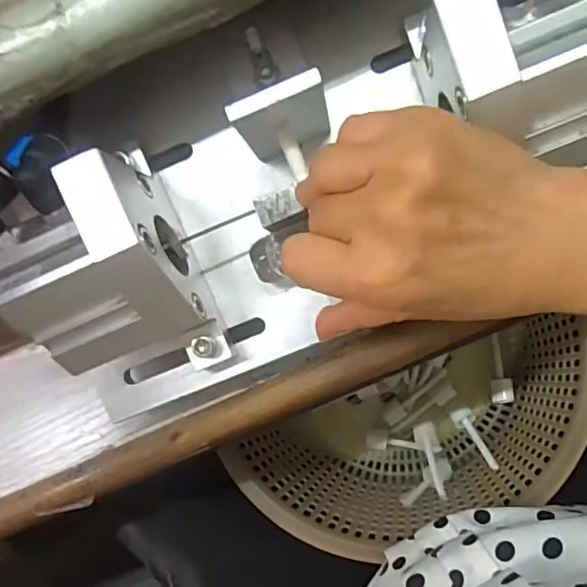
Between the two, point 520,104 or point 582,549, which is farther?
point 582,549

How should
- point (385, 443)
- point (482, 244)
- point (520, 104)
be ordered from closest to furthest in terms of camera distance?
point (482, 244), point (520, 104), point (385, 443)

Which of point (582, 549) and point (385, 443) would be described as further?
point (385, 443)

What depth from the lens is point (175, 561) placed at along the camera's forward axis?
0.43 meters

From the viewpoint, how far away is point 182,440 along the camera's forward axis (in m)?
0.30

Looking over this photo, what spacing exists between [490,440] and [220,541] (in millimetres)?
267

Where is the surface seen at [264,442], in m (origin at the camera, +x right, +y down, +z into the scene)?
(-0.025, 0.141, 0.506)

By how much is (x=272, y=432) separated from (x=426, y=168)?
1.317 ft

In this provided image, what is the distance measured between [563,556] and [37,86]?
30.5cm

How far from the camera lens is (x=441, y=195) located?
17.7 centimetres

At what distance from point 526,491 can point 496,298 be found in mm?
284

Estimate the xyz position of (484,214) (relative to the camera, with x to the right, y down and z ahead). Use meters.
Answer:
(0.063, -0.024, 0.183)

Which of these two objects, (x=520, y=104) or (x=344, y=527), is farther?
(x=344, y=527)

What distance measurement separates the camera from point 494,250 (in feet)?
0.61

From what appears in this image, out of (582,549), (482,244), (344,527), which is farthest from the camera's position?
(344,527)

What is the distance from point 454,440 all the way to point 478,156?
1.326 ft

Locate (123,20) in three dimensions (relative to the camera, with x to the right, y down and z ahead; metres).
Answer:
(-0.057, -0.092, 0.218)

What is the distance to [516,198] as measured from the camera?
18.7 centimetres

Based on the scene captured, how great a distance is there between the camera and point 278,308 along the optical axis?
0.931ft

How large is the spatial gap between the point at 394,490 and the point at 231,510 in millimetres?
176

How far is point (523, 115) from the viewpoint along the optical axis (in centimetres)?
21.4

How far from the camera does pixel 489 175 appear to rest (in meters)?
0.18

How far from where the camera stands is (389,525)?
1.470 ft
